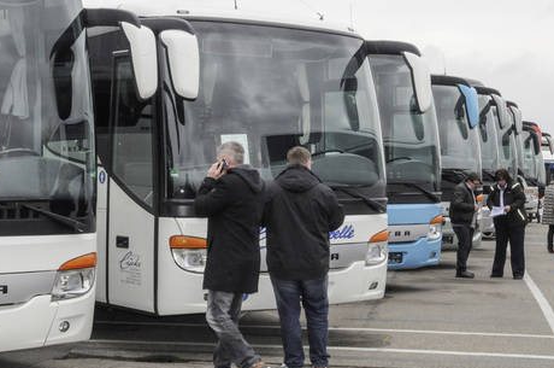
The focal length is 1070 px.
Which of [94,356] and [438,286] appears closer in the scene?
[94,356]

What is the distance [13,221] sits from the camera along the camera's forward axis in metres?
7.38

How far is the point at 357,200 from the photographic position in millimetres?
9973

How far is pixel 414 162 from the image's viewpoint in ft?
48.9

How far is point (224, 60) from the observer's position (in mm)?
9278

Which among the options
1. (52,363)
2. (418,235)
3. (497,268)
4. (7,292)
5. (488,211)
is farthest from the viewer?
(488,211)

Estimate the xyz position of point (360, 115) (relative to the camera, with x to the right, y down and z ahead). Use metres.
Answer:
(0.80, -0.65, 10.12)

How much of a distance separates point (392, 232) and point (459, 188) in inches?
115

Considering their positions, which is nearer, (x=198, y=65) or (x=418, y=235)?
(x=198, y=65)

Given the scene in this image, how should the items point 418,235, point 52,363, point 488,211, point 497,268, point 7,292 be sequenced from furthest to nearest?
point 488,211
point 497,268
point 418,235
point 52,363
point 7,292

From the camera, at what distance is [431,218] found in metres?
14.4

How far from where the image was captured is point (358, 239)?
32.5ft

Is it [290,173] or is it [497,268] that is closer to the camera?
[290,173]

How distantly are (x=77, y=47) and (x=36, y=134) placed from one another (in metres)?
0.78

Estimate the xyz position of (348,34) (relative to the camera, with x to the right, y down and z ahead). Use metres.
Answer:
(0.70, -1.45, 10.33)

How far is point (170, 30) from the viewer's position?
814 centimetres

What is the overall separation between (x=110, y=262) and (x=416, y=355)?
2804mm

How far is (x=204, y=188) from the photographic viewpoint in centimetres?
763

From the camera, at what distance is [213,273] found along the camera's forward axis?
7.53 meters

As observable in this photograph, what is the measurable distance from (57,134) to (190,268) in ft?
5.87

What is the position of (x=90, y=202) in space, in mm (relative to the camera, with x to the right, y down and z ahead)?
(-1354, 131, 7851)

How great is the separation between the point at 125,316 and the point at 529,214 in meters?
23.9

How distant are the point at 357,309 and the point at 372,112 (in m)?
3.24
